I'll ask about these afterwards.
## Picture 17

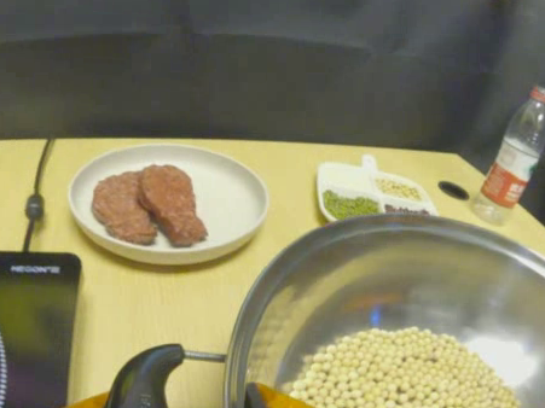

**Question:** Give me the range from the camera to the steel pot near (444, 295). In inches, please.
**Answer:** 11 inches.

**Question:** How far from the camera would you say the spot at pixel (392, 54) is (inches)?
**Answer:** 25 inches.

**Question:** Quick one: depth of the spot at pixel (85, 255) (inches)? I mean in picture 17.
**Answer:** 13 inches.

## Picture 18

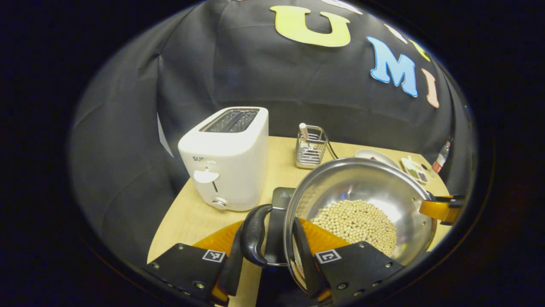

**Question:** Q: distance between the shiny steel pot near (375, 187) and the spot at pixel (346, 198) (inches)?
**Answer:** 3 inches.

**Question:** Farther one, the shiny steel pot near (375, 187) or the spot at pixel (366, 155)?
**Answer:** The spot at pixel (366, 155).

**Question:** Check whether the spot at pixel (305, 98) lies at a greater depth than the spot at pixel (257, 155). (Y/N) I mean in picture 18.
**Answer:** Y.

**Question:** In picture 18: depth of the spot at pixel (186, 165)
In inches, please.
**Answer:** 7 inches.

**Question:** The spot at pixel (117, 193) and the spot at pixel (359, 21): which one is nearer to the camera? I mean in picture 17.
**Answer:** The spot at pixel (117, 193).

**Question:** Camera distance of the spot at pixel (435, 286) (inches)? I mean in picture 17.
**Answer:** 11 inches.

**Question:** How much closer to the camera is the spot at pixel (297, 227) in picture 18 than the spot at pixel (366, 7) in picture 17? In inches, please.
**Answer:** 18 inches.

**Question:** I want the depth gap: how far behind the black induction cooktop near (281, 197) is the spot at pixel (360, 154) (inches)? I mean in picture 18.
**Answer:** 8 inches.

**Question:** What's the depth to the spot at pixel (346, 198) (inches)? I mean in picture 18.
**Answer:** 9 inches.

